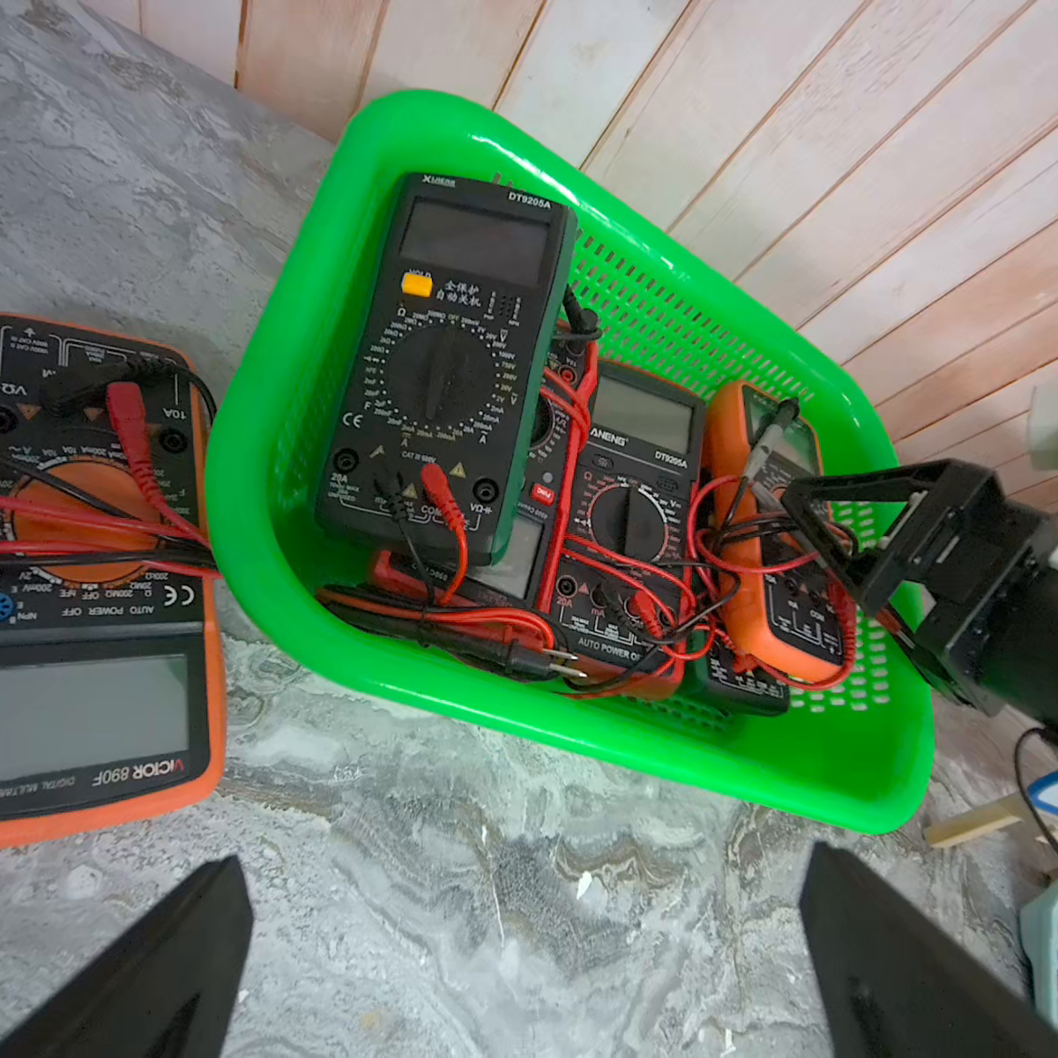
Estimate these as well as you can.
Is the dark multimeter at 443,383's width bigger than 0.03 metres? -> yes
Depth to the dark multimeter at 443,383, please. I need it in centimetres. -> 23.5 centimetres from the camera.
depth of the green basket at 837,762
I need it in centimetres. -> About 32.4 centimetres.
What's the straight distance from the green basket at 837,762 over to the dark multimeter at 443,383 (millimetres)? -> Somewhere around 280 millimetres.
